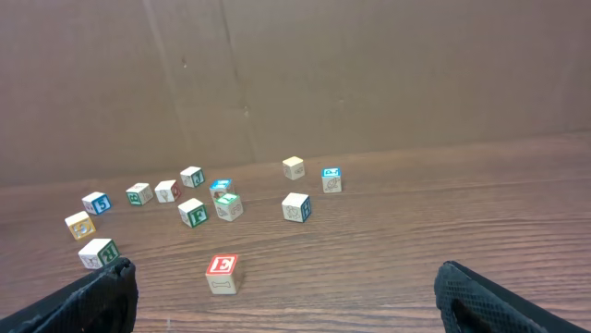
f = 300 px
Prompt: depth check: the top cube at pixel (294, 171) vs the green-faced cube at pixel (191, 208), which is farther
Response: The top cube

Prompt: Set the gripper width for the pale wooden cube at pixel (296, 206): how wide is it (inches)?
Response: 1.7 inches

Prompt: Would the green-faced cube at pixel (191, 208) make it through a 0.7 inches-wide passage?
Response: No

Prompt: Report the depth value at the pale wooden cube at pixel (296, 206). Report lengths in inches.
Response: 16.7 inches

